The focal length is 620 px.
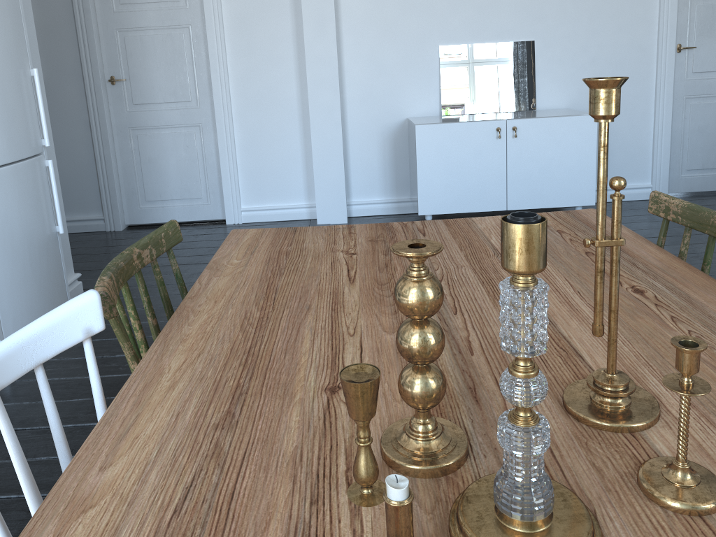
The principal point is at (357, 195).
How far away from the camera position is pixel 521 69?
4505 mm

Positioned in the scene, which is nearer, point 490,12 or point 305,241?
point 305,241

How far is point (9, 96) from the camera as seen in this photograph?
263 centimetres

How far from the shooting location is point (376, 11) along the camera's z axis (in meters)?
4.43

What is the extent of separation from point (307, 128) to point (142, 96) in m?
1.24

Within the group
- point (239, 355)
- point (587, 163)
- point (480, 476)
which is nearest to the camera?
point (480, 476)

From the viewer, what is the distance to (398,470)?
672 mm

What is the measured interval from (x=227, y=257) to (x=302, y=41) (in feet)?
10.7

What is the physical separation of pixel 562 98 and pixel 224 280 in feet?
12.6

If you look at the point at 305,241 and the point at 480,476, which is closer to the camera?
the point at 480,476

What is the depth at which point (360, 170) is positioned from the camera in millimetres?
4668

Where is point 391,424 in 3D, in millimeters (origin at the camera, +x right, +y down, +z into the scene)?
(41, 275, 738)

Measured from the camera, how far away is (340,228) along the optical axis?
1.68 meters

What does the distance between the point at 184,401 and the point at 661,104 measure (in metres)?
4.59

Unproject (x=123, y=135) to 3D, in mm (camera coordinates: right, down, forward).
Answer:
(-1765, -450, 4632)

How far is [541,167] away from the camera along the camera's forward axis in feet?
13.5

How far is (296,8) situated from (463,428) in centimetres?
405

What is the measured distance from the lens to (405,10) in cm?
443

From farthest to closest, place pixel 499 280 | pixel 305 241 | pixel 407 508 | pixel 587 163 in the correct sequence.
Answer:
pixel 587 163 → pixel 305 241 → pixel 499 280 → pixel 407 508

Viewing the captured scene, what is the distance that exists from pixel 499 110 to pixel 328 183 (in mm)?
1368

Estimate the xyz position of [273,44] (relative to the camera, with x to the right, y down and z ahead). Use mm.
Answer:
(-616, -1093, 4464)

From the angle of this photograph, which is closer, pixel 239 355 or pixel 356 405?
pixel 356 405

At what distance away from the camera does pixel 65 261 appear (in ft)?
10.6
